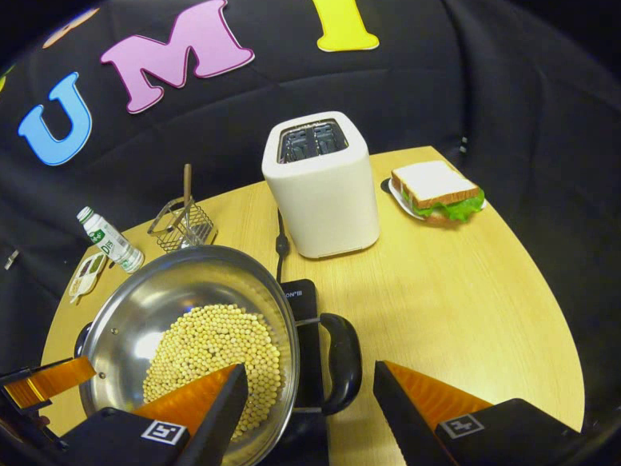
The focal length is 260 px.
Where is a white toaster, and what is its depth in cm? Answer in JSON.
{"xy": [317, 172], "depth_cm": 25.3}
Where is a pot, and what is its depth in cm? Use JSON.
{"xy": [200, 276], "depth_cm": 28.5}
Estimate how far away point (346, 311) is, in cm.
30.1
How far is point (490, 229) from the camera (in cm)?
30.1
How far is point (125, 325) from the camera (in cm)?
26.2
